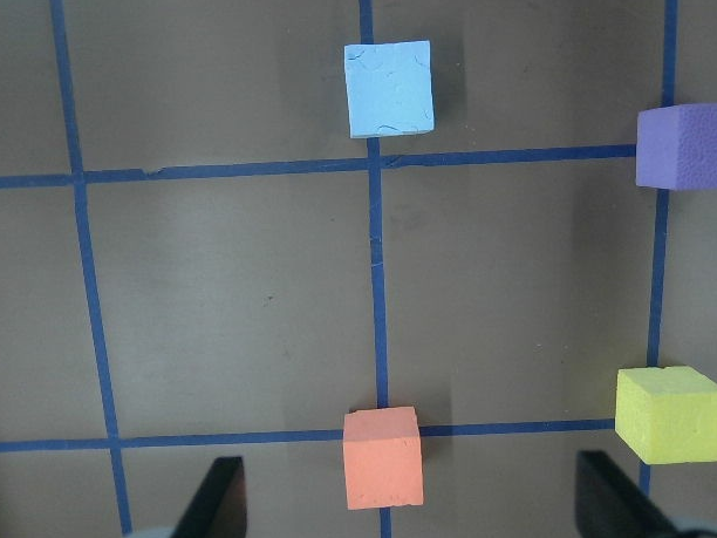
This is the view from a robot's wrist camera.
What's the depth of pixel (379,513) in this frame? I need it in inches. Answer: approximately 19.8 inches
Checking: how far is pixel (214,175) from pixel (610,42)? I need it in inches. Answer: approximately 13.0 inches
Estimate how far from the lens pixel (214,162) is. I need it in inches. Answer: approximately 17.6 inches
For this image, determine the depth of pixel (610,42). I need it in inches. Answer: approximately 16.6 inches
Checking: how far is pixel (379,513) from pixel (214,162)? I need it in inches. Answer: approximately 13.6 inches
Report the point-to-point distance between pixel (560,462) and pixel (333,49). I need it in inches. Answer: approximately 16.0 inches
Camera distance of pixel (150,401)? I need it in inches. Answer: approximately 19.2 inches
What distance is pixel (333,49) from the camera at? I need it in inches. Answer: approximately 16.9 inches
